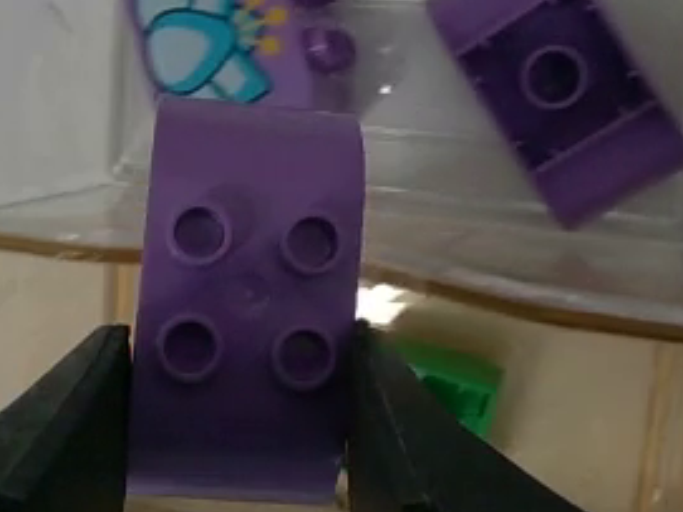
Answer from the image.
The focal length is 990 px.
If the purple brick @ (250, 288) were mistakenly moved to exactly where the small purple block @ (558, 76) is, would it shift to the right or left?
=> right
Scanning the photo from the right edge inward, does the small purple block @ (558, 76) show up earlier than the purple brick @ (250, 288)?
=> yes
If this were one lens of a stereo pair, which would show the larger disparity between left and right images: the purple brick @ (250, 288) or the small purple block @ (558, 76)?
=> the purple brick
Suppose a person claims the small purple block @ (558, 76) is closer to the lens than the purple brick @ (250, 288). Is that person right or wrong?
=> wrong
